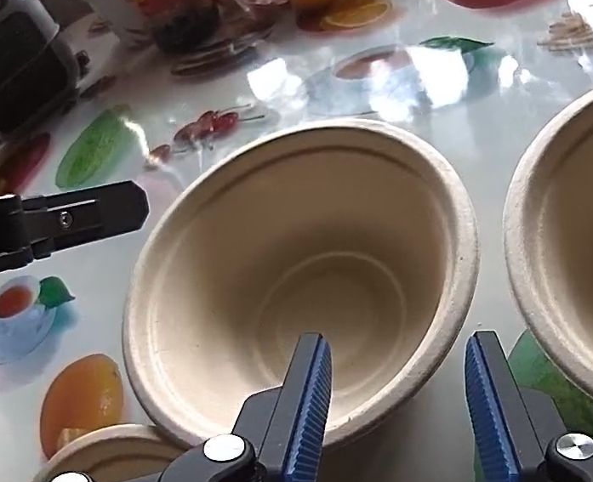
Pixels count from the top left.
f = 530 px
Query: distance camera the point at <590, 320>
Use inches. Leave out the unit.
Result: 6
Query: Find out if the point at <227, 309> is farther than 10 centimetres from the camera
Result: Yes
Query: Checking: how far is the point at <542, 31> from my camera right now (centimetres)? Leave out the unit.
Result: 26
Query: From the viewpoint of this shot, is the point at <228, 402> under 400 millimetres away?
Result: Yes
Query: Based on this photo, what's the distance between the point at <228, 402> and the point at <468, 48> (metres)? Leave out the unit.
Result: 0.23
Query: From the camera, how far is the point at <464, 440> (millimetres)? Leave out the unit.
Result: 161
